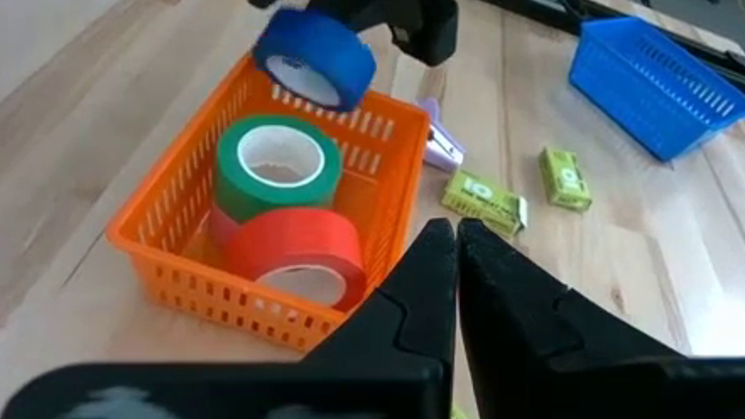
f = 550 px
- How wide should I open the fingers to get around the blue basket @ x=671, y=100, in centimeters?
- 14.2 centimeters
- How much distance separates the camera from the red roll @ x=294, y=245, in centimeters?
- 22.2 centimeters
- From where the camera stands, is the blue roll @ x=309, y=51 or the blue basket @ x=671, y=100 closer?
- The blue roll
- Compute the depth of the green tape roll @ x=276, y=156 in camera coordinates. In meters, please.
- 0.275 meters
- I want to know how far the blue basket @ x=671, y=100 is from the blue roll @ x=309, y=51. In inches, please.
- 13.6 inches
